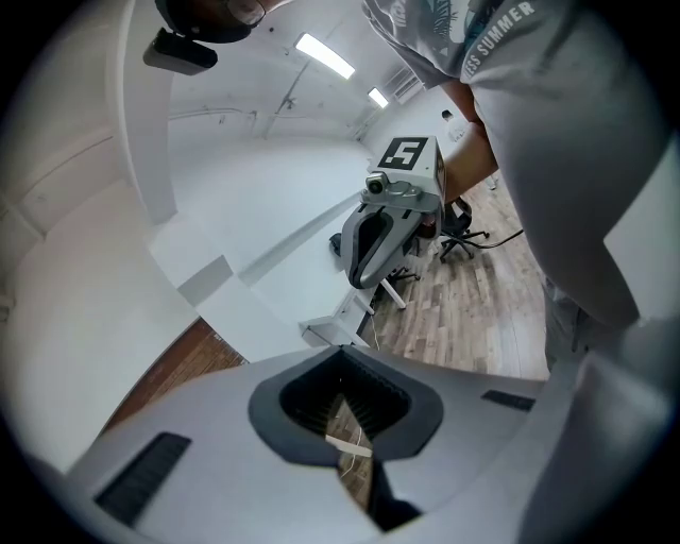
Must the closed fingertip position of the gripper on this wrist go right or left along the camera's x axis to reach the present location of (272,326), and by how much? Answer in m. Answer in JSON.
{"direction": "left", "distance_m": 0.552}

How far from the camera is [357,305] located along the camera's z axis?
2090 millimetres

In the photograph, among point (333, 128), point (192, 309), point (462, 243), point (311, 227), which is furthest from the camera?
point (333, 128)

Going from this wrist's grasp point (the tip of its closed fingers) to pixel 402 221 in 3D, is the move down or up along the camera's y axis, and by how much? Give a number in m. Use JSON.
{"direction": "up", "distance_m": 0.104}

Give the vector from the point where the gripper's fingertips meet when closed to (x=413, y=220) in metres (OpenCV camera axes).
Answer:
(0.068, -0.105, 0.045)

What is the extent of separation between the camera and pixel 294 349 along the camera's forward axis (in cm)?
123.0

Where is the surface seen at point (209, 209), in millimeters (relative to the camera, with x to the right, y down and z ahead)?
(-1235, -568, 1224)

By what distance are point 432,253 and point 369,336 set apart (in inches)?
58.53

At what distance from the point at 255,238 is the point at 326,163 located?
2194mm

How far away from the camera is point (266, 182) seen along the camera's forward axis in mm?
1723

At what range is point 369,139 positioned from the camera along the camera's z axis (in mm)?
3951

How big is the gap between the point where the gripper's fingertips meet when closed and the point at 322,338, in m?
1.518

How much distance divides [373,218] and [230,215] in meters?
1.664

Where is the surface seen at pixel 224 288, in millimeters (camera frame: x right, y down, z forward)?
(-884, 143, 1071)

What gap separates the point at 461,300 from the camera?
48.42 inches

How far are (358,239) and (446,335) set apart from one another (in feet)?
4.452

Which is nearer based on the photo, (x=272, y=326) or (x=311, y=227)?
(x=272, y=326)

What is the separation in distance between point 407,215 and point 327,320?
111.9cm

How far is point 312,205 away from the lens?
2038 millimetres

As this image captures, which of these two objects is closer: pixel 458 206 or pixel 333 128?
pixel 458 206

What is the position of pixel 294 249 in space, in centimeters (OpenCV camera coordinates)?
(-52.7, -23.9, 180.7)

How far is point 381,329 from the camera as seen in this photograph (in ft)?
5.701

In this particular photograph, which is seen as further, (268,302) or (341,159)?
(341,159)

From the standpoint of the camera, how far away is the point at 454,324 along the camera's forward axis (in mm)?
1117

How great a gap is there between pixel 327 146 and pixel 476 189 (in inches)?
130.59

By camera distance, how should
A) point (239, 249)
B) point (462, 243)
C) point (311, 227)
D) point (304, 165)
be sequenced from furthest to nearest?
point (304, 165), point (311, 227), point (462, 243), point (239, 249)

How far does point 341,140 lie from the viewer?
11.766 ft
